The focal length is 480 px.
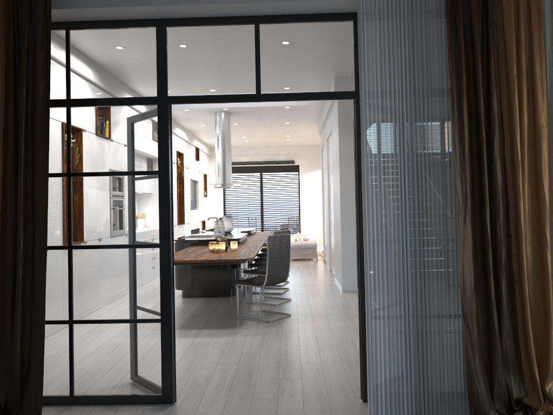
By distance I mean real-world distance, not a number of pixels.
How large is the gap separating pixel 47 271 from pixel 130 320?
681 mm

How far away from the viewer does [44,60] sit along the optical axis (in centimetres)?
307

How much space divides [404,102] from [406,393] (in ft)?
6.08

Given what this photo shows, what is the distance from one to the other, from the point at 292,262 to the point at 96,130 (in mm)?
8377

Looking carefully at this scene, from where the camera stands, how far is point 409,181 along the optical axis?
3.07m

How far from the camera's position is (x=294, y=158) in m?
15.9

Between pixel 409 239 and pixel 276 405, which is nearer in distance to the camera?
pixel 409 239

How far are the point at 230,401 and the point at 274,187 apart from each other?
12848 mm

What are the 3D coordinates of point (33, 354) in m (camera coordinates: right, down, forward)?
(-1.49, 0.97, 2.93)

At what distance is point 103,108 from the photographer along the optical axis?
3394 millimetres

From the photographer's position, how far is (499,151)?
9.80 ft

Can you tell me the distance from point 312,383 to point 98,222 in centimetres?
199

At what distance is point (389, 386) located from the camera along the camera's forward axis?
304cm

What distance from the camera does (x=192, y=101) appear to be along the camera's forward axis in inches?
133

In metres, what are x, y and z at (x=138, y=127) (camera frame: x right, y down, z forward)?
(-0.98, -0.47, 3.39)

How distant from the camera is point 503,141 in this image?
3.01 meters

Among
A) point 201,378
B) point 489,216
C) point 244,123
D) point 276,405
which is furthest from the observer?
point 244,123

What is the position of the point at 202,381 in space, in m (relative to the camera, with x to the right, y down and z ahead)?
(-0.58, 1.46, 3.75)

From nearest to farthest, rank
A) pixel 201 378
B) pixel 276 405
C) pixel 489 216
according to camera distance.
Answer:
1. pixel 489 216
2. pixel 276 405
3. pixel 201 378

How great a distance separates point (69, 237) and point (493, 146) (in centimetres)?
290

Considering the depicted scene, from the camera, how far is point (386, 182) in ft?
10.0

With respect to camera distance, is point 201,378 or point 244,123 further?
point 244,123

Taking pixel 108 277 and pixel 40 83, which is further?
pixel 108 277
